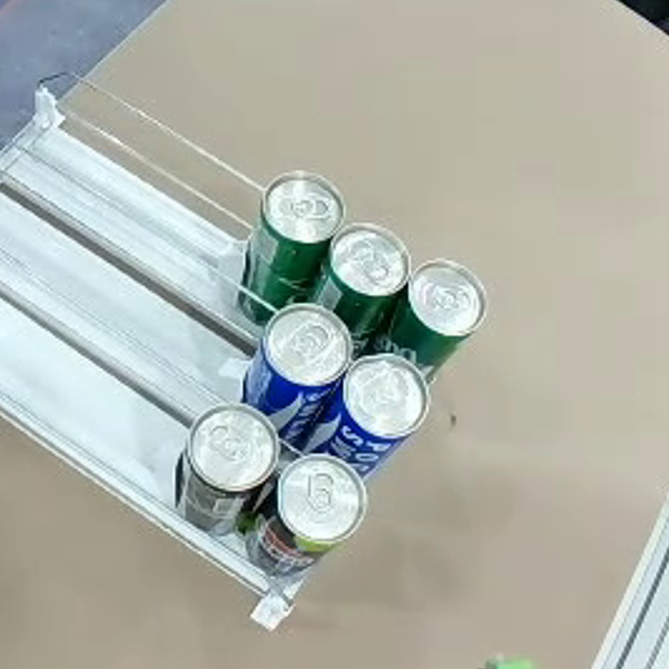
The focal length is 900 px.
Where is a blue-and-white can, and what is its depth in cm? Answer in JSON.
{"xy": [377, 407], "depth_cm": 50.4}
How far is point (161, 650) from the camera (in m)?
0.577
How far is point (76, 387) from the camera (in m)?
0.625
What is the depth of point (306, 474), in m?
0.500
